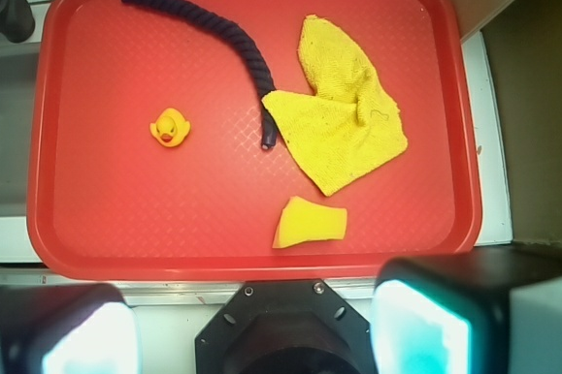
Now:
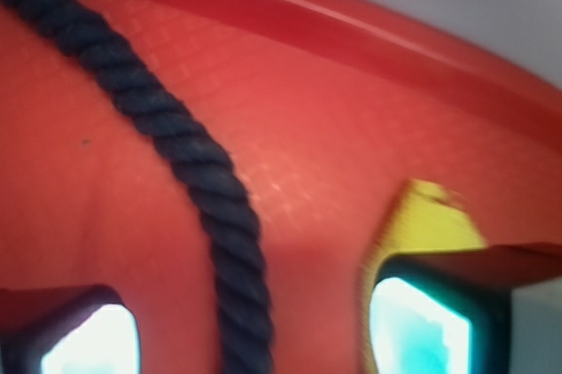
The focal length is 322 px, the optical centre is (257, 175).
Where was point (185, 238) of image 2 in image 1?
[231, 59]
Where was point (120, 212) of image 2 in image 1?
[205, 57]
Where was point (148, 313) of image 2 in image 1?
[226, 87]
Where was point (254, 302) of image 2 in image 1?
[262, 67]
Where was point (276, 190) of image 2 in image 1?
[258, 33]
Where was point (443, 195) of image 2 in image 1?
[324, 15]
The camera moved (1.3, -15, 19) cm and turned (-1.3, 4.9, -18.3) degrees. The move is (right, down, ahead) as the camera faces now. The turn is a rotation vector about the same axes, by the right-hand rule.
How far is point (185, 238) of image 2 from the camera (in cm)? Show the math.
Same point in image 1: (231, 59)
Lens distortion: small
With the camera's turn undone = (231, 59) rotated by (1.3, -4.9, 18.3) degrees = (243, 43)
Shift in y = 43 - 238 = -195 px
Pixels from centre = 43 - 175 = -132 px
Depth = (focal length * move down - pixels from centre * move ahead) / shift = (322 * (-15) - (-132) * 19) / (-195) = (-4830 - (-2508)) / (-195) = -2322 / (-195) = 11.9 cm
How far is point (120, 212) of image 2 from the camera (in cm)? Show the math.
Same point in image 1: (205, 57)
Lens distortion: small
With the camera's turn undone = (205, 57) rotated by (1.3, -4.9, 18.3) degrees = (218, 32)
Shift in y = 32 - 212 = -180 px
Pixels from centre = 32 - 175 = -143 px
Depth = (focal length * move down - pixels from centre * move ahead) / shift = (322 * (-15) - (-143) * 19) / (-180) = (-4830 - (-2717)) / (-180) = -2113 / (-180) = 11.7 cm
